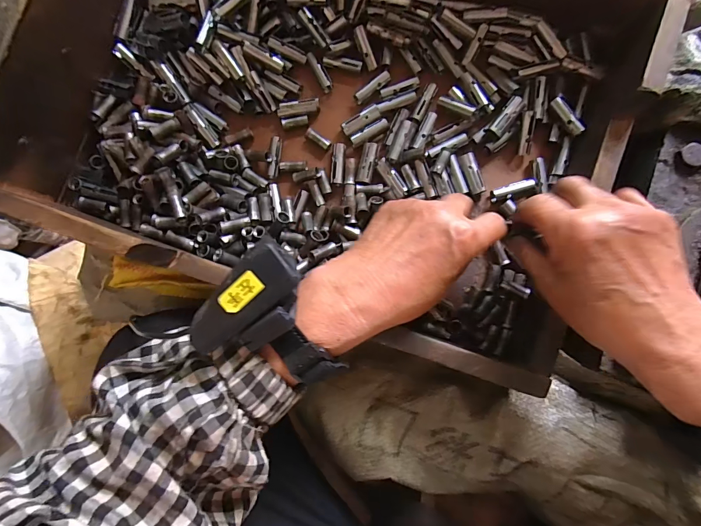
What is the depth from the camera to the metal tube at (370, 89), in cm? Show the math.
Edge pixels: (355, 100), (389, 73)
Real span across the line of sight: about 4.0 cm
Apparent span = sqrt((389 - 355)^2 + (100 - 73)^2) = 43 px
Focal length: about 370 px
Depth = focal length * real span / apparent span = 370 * 4.0 / 43 = 34.4 cm
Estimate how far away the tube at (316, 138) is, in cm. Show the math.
Edge pixels: (306, 131), (330, 148)
Real span across the line of sight: about 2.7 cm
Apparent span = sqrt((330 - 306)^2 + (148 - 131)^2) = 29 px
Depth = focal length * real span / apparent span = 370 * 2.7 / 29 = 34.4 cm
